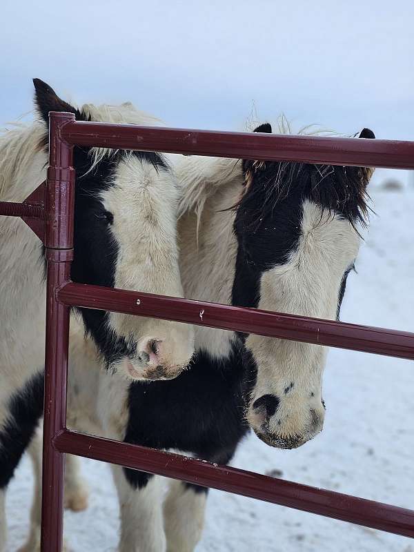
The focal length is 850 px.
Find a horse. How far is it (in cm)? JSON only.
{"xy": [230, 368], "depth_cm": 165.1}
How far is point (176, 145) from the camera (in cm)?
116.8
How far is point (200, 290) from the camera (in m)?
1.653
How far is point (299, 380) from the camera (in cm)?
130.8
